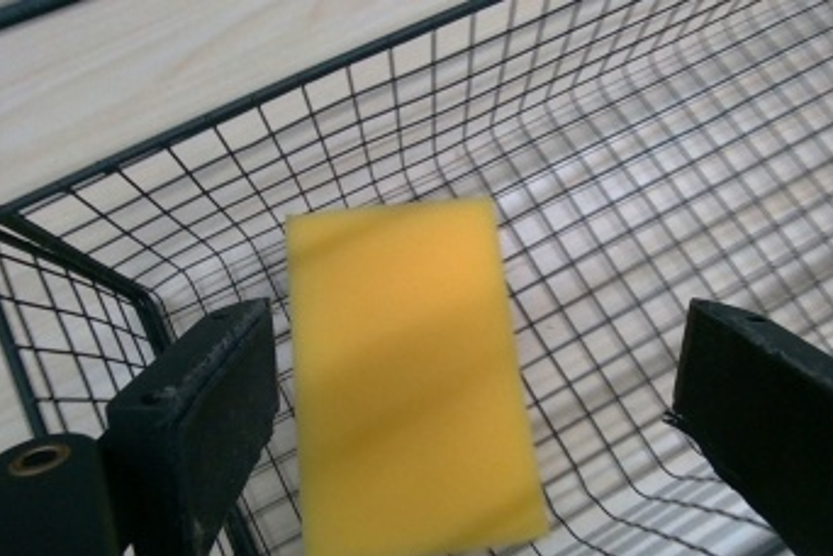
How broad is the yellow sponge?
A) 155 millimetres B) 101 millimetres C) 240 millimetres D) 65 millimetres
D) 65 millimetres
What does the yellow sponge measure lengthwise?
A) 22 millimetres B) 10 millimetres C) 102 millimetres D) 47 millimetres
C) 102 millimetres
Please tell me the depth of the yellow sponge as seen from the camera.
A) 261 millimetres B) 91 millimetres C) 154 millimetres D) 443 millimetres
C) 154 millimetres
